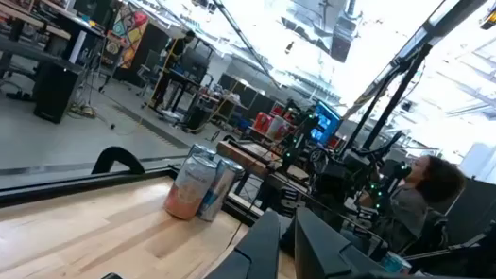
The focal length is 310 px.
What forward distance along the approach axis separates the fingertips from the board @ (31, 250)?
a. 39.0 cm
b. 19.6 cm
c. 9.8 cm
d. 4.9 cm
b
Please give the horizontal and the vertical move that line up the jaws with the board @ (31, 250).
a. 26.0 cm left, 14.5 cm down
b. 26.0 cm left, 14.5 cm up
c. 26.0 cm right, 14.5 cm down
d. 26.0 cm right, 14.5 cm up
a
